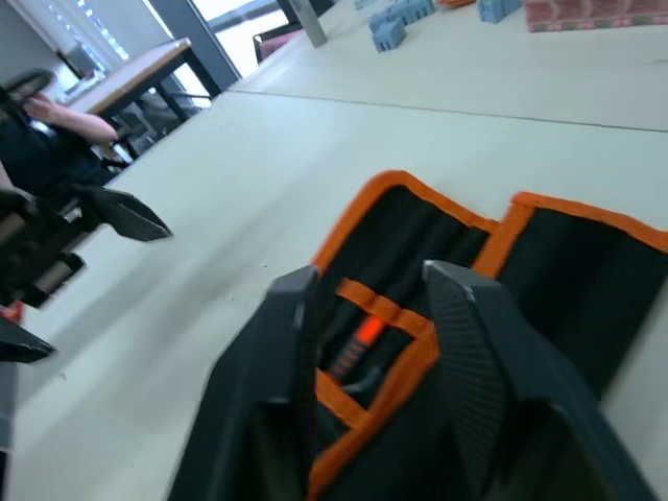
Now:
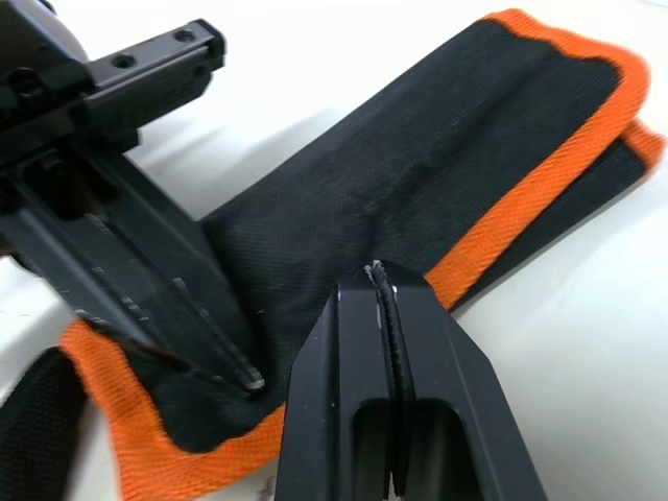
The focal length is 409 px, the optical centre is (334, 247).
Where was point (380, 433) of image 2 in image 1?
on the gripper
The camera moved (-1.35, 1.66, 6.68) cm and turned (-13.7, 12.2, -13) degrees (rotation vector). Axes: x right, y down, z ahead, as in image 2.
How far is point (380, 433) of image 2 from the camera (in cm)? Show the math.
In image 1: it moves with the camera, so can't triangulate
Depth ≈ 5.9 cm
